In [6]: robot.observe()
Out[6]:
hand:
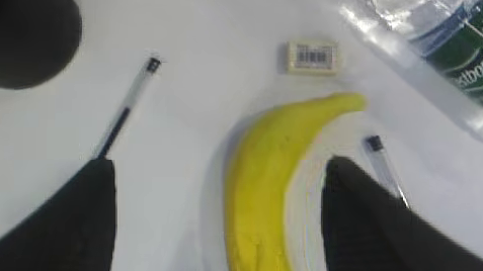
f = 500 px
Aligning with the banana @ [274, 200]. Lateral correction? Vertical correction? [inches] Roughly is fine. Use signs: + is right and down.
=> 1, 4
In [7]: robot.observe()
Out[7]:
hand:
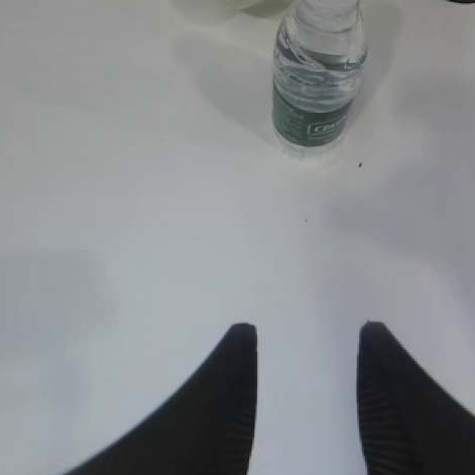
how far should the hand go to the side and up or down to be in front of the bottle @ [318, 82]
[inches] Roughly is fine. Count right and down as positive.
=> 0, -2
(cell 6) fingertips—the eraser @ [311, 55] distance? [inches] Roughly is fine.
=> 8
